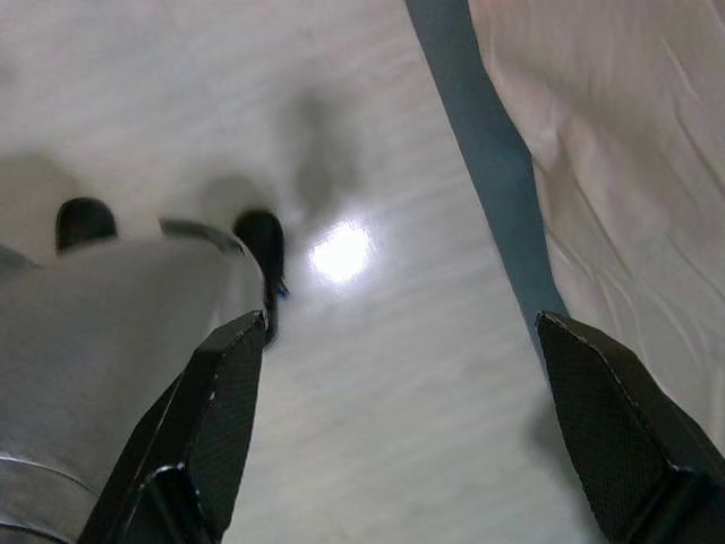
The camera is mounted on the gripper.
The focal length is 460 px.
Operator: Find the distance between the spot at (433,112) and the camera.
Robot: 59.9 cm from the camera.
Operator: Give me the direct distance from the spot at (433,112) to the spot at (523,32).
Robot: Just about 26.0 cm.
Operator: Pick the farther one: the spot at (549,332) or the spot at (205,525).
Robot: I'd go with the spot at (549,332).
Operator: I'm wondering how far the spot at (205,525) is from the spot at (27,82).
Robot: My estimate is 68.2 cm.
